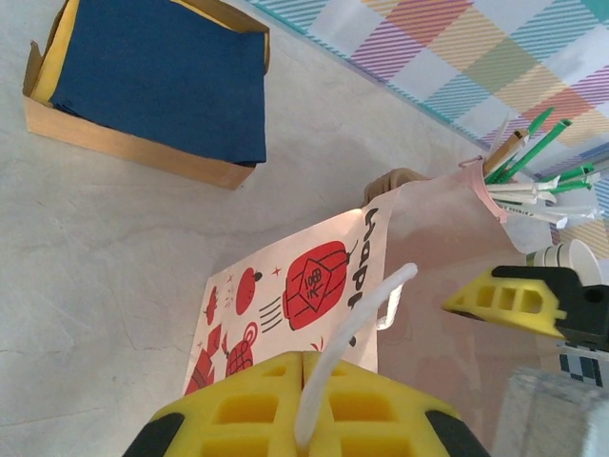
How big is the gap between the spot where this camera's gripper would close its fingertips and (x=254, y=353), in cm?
16.2

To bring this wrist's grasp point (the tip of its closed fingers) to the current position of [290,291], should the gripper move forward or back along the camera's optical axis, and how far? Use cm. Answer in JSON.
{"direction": "forward", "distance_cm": 14.6}

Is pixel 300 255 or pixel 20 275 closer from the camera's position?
pixel 300 255

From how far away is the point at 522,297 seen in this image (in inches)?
6.80

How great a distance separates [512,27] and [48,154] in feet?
2.123

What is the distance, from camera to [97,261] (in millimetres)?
338

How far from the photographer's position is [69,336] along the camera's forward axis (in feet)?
1.018

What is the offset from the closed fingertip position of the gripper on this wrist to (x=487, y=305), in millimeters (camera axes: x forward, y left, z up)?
(102, -98, -4)

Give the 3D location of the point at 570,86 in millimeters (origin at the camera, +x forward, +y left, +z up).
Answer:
(654, -480, 254)

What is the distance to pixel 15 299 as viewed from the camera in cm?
29.9

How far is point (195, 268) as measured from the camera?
1.257 ft

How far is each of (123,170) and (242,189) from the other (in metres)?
0.129

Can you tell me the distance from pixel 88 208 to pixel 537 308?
0.359m

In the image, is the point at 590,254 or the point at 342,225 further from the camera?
the point at 590,254

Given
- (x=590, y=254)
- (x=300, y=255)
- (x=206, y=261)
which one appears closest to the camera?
(x=300, y=255)

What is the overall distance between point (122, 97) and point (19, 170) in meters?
0.112

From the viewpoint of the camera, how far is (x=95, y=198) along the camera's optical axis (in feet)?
1.160

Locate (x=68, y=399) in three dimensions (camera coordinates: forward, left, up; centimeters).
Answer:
(29.7, 18.6, -13.6)

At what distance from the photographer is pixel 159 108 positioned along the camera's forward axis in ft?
1.230

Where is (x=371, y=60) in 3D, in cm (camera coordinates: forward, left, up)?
(64.2, -12.5, 29.2)

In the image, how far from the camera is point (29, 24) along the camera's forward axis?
371 mm

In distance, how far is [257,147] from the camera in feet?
1.281

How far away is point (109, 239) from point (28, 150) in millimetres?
107

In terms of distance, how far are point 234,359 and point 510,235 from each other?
0.648 meters

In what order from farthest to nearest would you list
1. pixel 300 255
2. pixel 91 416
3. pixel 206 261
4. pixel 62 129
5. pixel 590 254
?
1. pixel 590 254
2. pixel 206 261
3. pixel 62 129
4. pixel 91 416
5. pixel 300 255

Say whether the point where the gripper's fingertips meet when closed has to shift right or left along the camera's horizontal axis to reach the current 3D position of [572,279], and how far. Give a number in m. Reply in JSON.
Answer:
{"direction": "right", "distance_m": 0.117}

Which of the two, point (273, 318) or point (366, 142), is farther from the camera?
point (366, 142)
